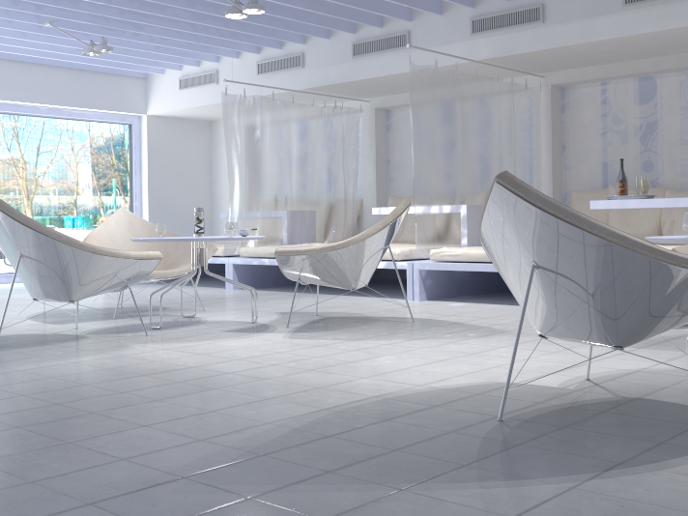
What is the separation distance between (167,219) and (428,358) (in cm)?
768

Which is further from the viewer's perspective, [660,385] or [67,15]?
[67,15]

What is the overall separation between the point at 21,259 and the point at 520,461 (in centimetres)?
328

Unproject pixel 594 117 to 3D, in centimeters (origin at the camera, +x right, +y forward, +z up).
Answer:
(234, 787, 131)

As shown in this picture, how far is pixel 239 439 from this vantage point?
8.07 ft

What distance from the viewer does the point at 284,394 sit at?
308 centimetres

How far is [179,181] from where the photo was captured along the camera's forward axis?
436 inches

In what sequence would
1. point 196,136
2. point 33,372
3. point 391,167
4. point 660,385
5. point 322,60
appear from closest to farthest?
point 660,385
point 33,372
point 322,60
point 391,167
point 196,136

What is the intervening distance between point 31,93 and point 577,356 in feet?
25.3

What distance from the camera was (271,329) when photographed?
4969mm

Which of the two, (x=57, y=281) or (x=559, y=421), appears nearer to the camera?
(x=559, y=421)

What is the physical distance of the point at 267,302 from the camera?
22.0 ft

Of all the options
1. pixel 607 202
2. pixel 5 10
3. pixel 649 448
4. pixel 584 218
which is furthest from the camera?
pixel 5 10

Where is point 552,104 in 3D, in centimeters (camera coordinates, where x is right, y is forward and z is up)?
(197, 797, 145)

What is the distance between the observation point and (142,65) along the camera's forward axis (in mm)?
9806

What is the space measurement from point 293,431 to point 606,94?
618 centimetres

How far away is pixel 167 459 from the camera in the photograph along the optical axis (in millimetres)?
2265

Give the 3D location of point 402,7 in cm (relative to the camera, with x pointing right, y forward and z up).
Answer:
(53, 769, 228)

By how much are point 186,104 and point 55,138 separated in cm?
260

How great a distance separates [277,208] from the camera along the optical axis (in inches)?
337

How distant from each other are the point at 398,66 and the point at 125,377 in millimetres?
5151

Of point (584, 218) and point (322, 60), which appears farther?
point (322, 60)

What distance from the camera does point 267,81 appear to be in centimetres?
916
